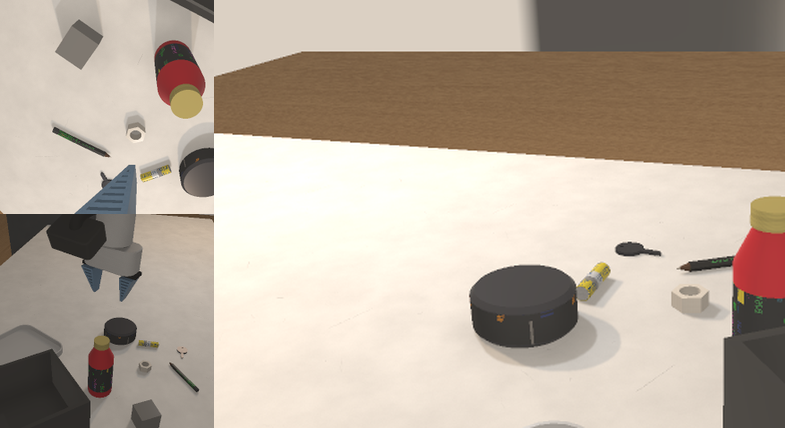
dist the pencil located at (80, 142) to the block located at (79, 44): 16.7 centimetres
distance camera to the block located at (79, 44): 32.6 centimetres
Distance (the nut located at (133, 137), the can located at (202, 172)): 11.8 centimetres
